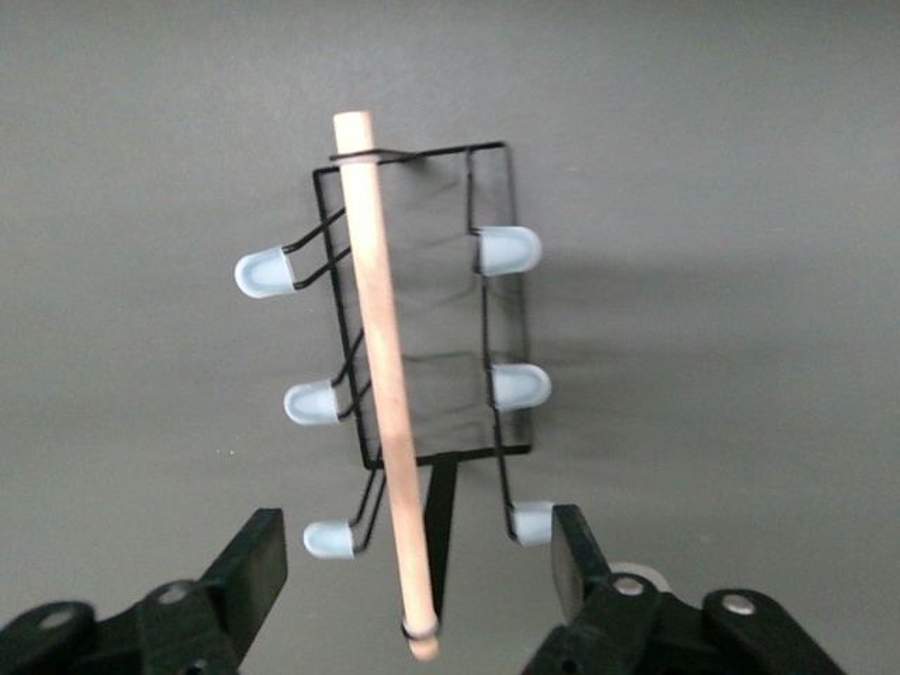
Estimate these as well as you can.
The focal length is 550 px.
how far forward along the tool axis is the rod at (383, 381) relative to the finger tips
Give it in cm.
about 6.4 cm
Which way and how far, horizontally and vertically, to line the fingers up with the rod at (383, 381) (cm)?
left by 1.9 cm, up by 4.1 cm
